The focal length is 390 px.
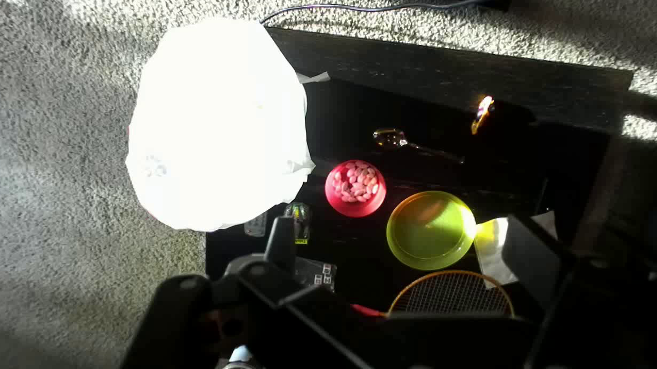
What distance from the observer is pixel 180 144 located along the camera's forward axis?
1.568 feet

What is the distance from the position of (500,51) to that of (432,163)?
1.866ft

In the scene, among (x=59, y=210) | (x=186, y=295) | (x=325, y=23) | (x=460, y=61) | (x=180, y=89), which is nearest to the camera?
(x=186, y=295)

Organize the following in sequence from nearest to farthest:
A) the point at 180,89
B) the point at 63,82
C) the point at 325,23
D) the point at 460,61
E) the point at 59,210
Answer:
the point at 180,89 < the point at 460,61 < the point at 325,23 < the point at 63,82 < the point at 59,210

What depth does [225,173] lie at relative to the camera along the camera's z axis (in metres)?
0.484

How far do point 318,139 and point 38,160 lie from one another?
1174 mm

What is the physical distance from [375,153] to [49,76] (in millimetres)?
1159

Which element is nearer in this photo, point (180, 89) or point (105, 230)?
point (180, 89)

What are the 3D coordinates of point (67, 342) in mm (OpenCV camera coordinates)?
(-1119, 679, 1677)

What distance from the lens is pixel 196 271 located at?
149.2 centimetres

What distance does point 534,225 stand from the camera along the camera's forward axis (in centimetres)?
14.6

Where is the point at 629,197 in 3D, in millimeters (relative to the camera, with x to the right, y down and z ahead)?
(984, 44, 1282)

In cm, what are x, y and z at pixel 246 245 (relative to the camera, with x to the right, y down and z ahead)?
(-18.8, 13.9, 89.5)

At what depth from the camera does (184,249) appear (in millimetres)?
1465

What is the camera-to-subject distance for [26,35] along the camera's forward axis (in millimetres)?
1245

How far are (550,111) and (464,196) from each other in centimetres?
22.8

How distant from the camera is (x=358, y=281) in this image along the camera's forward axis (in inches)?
35.86

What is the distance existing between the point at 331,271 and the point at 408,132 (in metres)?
0.352

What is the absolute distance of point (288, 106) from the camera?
0.460 metres

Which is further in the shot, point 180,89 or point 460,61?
point 460,61

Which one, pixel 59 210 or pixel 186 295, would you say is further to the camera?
pixel 59 210

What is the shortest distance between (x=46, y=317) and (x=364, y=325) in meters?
2.028

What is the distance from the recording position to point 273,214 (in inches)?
33.59
